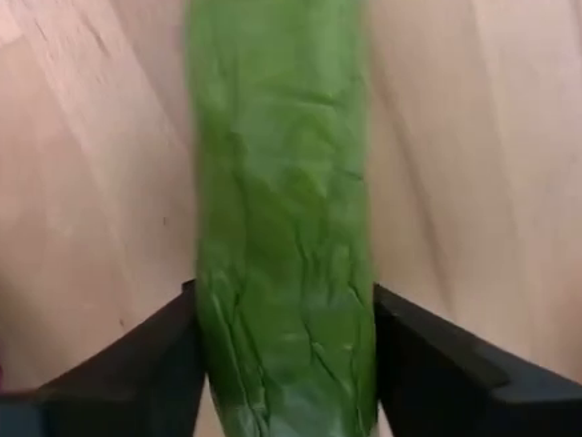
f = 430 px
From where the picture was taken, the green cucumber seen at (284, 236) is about 7.8 centimetres away.
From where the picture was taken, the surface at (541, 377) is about 6.5 centimetres away.
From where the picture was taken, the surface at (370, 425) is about 8.6 centimetres away.
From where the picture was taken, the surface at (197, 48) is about 7.6 centimetres away.
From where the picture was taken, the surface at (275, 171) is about 7.7 centimetres away.
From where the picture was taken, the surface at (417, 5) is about 9.3 centimetres away.
